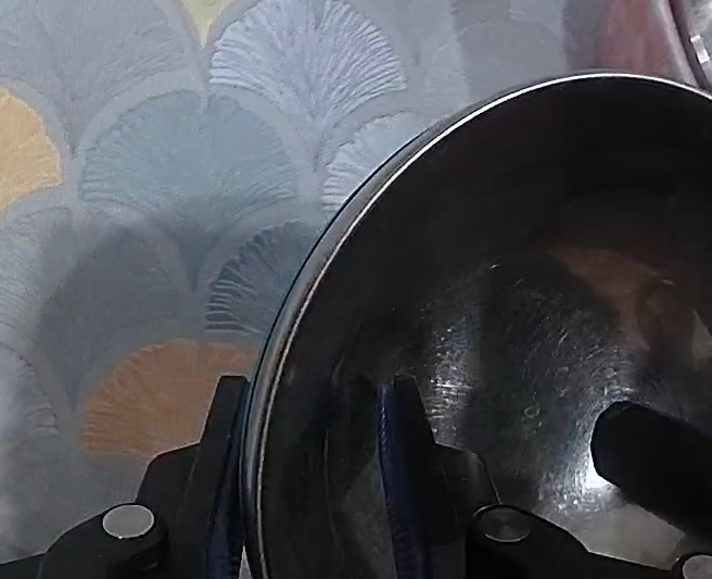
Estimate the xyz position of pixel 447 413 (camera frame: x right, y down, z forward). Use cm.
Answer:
(2.0, 2.7, 14.2)

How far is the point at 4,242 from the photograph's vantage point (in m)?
0.154

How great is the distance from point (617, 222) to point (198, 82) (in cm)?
11.2

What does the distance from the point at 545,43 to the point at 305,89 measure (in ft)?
0.270

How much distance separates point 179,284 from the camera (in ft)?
0.550

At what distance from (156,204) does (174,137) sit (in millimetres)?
18

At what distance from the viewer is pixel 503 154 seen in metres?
0.119

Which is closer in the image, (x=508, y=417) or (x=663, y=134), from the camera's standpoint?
(x=663, y=134)

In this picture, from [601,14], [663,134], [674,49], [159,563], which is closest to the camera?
[159,563]

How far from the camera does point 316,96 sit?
17.8 cm

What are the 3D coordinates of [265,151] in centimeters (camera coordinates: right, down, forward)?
(-2.4, -3.7, 17.4)

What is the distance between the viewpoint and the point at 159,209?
0.545ft

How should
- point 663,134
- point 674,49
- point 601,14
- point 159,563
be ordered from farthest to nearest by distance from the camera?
point 601,14, point 674,49, point 663,134, point 159,563

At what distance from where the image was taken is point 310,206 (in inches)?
6.99

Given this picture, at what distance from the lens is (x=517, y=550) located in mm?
74

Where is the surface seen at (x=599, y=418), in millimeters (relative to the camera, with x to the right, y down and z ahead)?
(57, 31, 148)

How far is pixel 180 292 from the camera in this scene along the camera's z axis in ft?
0.550

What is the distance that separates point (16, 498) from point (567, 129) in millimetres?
158

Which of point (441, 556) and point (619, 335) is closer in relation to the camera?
point (441, 556)

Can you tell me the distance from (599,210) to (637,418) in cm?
4.9

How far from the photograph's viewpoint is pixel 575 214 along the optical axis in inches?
5.36

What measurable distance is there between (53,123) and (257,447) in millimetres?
110

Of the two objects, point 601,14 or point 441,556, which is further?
point 601,14
